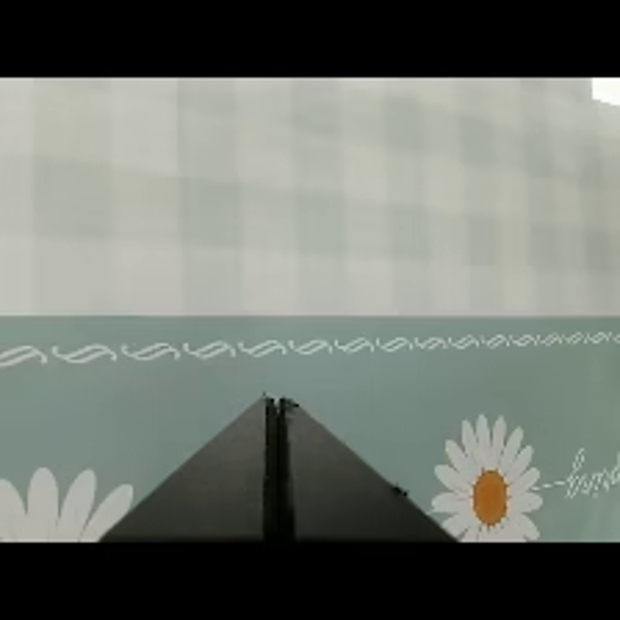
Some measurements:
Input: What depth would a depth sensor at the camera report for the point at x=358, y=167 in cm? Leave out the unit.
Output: 43.5
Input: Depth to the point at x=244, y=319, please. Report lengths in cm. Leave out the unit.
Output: 37.7
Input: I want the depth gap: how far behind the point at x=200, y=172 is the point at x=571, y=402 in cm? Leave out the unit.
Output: 17.1
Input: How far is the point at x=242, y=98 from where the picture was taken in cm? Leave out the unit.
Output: 39.0
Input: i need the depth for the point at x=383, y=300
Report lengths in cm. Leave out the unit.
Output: 43.7
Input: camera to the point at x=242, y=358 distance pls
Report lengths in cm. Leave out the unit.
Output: 37.4
